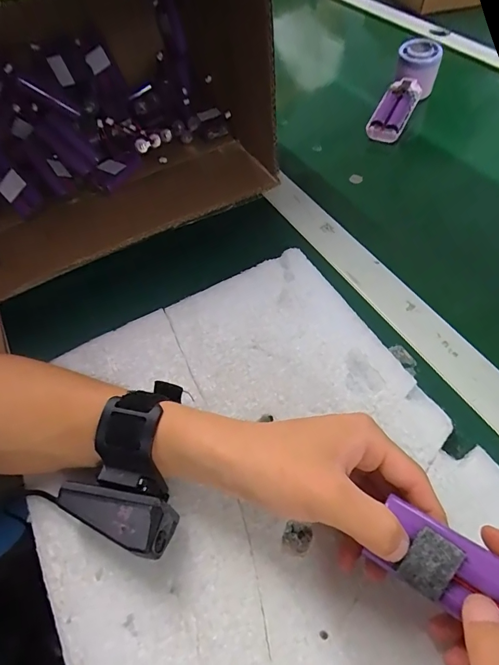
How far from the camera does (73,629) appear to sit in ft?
0.75

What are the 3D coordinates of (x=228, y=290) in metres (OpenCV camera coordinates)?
(-0.019, -0.038, 0.364)

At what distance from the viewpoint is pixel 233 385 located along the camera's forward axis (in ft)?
1.01

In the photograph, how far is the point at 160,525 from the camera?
0.22 meters

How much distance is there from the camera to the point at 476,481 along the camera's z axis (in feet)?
0.85

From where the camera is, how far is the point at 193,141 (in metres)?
0.51

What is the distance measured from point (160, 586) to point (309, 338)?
0.20 meters

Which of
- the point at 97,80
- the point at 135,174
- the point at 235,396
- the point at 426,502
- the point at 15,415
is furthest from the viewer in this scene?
the point at 97,80

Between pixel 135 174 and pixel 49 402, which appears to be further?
pixel 135 174

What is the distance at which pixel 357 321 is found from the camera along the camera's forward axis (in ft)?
1.10

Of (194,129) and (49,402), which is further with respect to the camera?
(194,129)

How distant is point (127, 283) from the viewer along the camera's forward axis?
41.0 cm

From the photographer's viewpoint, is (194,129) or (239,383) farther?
(194,129)

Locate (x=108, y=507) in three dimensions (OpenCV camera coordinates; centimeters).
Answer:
(-8.1, 10.0, 22.8)

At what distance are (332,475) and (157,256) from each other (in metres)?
0.30

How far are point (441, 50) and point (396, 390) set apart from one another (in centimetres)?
51.2

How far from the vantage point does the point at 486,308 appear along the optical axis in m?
0.76

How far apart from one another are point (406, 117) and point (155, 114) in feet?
1.07

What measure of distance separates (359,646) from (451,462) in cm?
12.3

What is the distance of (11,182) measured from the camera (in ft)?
1.36

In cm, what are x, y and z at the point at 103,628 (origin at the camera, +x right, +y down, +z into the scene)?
(-8.3, 16.8, 22.6)

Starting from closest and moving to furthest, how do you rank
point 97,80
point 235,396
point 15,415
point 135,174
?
point 15,415 < point 235,396 < point 135,174 < point 97,80

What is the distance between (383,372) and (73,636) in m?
0.26
